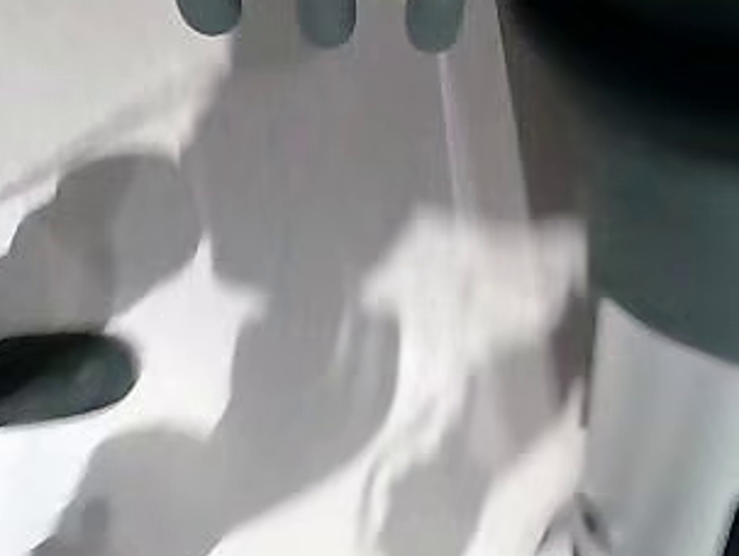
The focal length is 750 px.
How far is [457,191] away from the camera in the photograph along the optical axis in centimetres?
69.4

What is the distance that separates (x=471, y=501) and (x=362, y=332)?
19.9 cm

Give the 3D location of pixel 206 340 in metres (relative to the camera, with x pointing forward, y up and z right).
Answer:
(0.654, -0.053, -0.141)

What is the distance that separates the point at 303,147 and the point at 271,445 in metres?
0.267

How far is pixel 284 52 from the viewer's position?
64.1 cm

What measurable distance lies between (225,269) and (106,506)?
221 millimetres

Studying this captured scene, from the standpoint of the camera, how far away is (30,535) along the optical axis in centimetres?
63.2

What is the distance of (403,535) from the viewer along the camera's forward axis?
2.355 ft

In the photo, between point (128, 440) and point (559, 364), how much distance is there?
40.6 centimetres

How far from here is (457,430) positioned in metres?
0.720

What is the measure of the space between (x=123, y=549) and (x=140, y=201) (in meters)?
0.296

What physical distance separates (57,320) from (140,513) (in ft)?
0.588

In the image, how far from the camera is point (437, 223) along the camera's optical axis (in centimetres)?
69.3

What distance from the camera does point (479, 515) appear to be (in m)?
0.735

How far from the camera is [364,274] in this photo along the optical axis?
26.83 inches

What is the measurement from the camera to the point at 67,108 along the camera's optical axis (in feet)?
1.988

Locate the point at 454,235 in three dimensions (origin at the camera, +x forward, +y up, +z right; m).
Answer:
(0.698, 0.041, 0.081)

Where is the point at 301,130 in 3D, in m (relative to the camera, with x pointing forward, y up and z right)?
(0.653, 0.131, -0.059)
